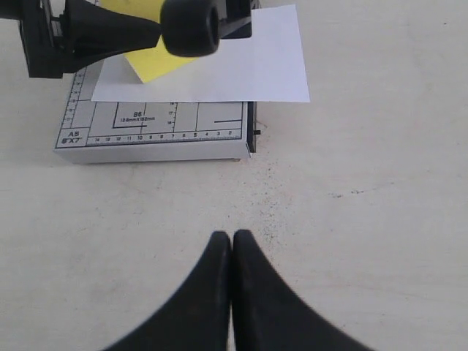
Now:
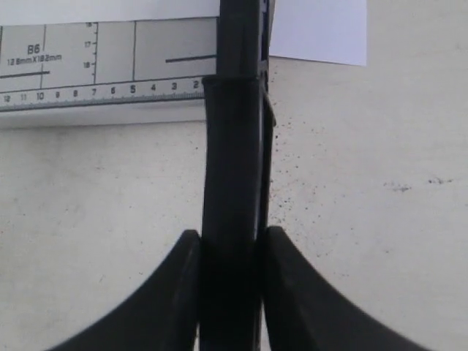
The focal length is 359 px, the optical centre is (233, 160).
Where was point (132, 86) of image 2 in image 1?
[195, 133]
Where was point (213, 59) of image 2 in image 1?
[240, 121]
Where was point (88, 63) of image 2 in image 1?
[170, 122]
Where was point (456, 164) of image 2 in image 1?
[365, 183]
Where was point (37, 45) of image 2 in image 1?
[140, 112]
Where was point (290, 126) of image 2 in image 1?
[277, 164]
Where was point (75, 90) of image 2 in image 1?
[161, 135]
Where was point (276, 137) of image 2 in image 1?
[269, 169]
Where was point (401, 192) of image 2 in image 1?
[337, 198]
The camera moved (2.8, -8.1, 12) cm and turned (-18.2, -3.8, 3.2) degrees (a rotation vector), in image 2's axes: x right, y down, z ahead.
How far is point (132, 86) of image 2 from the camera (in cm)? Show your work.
Same point in image 1: (195, 133)
Lens distortion: small
Corrected for the turn = (195, 133) rotated by (18.2, 3.8, -3.2) degrees = (212, 14)
Shift in x = 212 - 132 = 80 px
Pixels from centre = 212 - 233 = -21 px
Depth = (focal length · move right - pixels from centre · move ahead) / shift = (359 · 2.8 - (-21) · 12) / 80 = (1005.2 - (-252)) / 80 = 1257.2 / 80 = 15.7 cm
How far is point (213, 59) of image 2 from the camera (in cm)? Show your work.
Same point in image 1: (240, 121)
Lens distortion: small
Corrected for the turn = (240, 121) rotated by (18.2, 3.8, -3.2) degrees = (260, -4)
Shift in y = -4 - 59 = -63 px
Pixels from centre = -4 - 160 = -164 px
Depth = (focal length · move down - pixels from centre · move ahead) / shift = (359 · (-8.1) - (-164) · 12) / (-63) = (-2907.9 - (-1968)) / (-63) = -939.9 / (-63) = 14.9 cm
